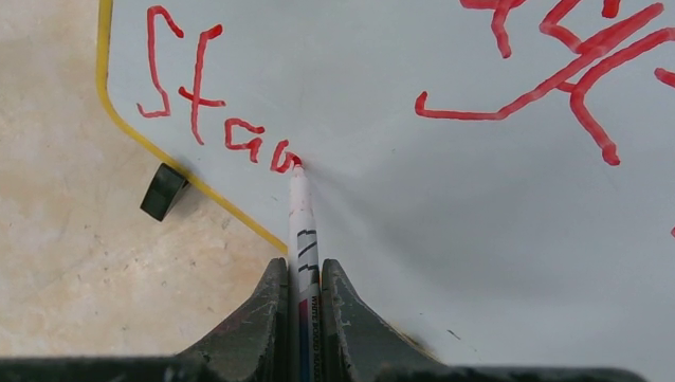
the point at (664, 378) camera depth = 17.0 centimeters
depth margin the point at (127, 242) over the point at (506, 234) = 8.2 centimeters
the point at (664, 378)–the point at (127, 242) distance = 25.2 centimeters
